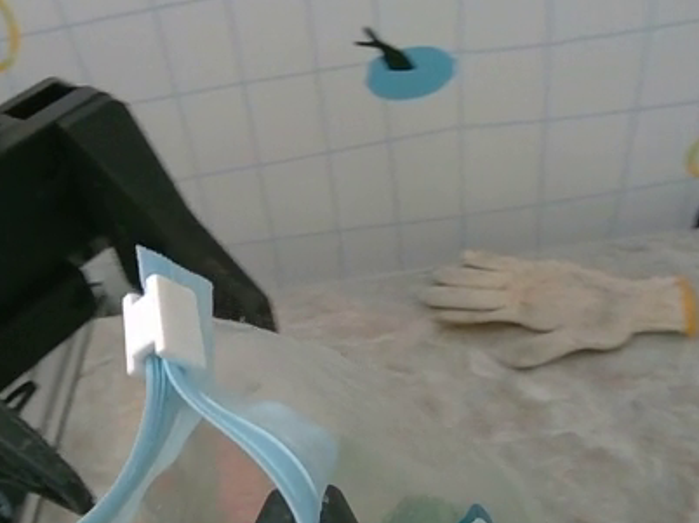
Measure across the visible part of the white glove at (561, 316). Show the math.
Real size ≈ 23.3 cm
Edges: (422, 300), (693, 333)
Size in pixels = √((693 - 422)² + (333 - 300)²) = 273 px
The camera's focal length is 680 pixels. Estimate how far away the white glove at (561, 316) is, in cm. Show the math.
Depth = focal length · real size / size in pixels = 680 · 23.3 / 273 = 58.0 cm
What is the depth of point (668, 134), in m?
0.697
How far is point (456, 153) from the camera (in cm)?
69.6
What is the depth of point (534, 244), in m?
0.766
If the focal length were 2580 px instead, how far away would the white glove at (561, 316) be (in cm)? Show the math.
Depth = focal length · real size / size in pixels = 2580 · 23.3 / 273 = 220.2 cm
